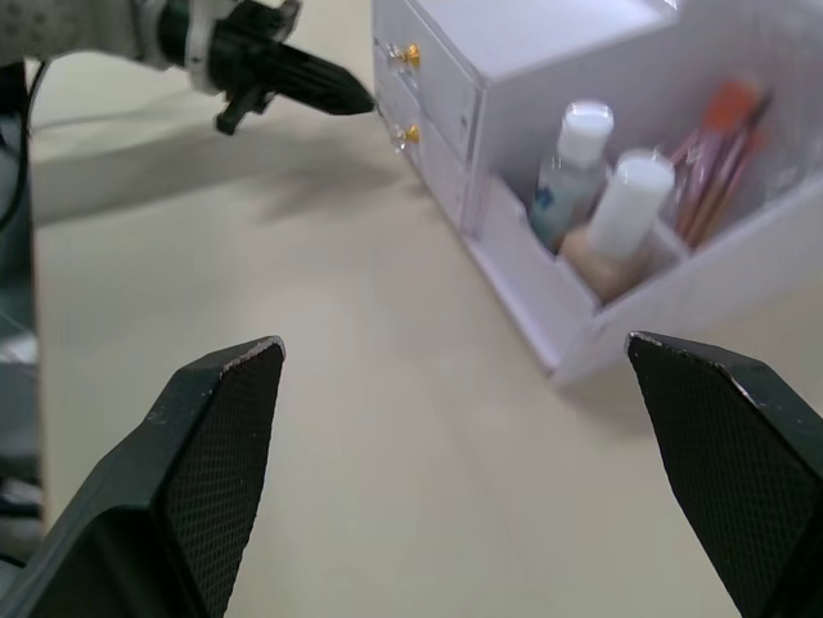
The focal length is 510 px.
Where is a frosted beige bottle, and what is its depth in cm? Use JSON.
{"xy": [607, 251], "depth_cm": 24.0}
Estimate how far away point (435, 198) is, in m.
0.36
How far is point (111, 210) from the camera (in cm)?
34.8
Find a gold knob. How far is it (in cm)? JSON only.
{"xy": [406, 57], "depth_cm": 30.3}
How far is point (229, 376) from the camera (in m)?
0.07
